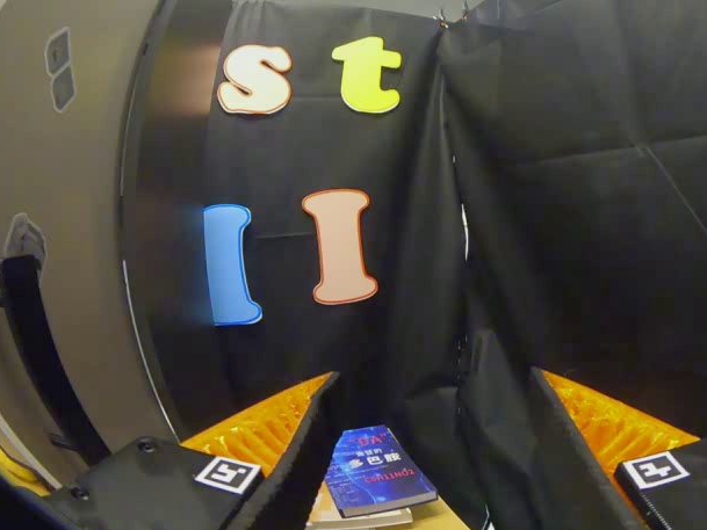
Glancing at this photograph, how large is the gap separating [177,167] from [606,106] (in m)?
0.639

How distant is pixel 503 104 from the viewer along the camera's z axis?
68.1 cm

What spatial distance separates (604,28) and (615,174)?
30.0 cm

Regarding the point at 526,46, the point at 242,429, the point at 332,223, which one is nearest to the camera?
the point at 242,429

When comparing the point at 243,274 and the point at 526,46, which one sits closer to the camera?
the point at 526,46

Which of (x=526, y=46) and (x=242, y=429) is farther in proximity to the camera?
(x=526, y=46)

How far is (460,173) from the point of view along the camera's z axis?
2.894 ft

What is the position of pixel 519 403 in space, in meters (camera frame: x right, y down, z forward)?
(0.383, 0.401, 0.795)

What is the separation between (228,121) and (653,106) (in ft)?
2.855

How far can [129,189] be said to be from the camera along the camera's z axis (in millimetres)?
301

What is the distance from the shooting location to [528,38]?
1.879ft

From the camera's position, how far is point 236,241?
80.9 cm

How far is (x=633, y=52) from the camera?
0.351 metres

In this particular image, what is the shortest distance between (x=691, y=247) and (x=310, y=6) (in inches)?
45.02

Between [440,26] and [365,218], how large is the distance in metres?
0.767

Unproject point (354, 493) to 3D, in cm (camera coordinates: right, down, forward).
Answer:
(-2.6, 44.6, 52.9)

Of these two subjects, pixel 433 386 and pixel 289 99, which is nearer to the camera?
pixel 289 99

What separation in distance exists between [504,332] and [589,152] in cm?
51.8

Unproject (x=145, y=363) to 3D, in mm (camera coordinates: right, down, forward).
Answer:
(-217, 118, 326)

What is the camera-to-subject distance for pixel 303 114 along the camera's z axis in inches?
34.21

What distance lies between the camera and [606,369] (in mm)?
516

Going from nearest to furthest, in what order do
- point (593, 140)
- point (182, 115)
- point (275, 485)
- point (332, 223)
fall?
point (275, 485)
point (182, 115)
point (593, 140)
point (332, 223)

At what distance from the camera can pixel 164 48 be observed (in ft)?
0.956
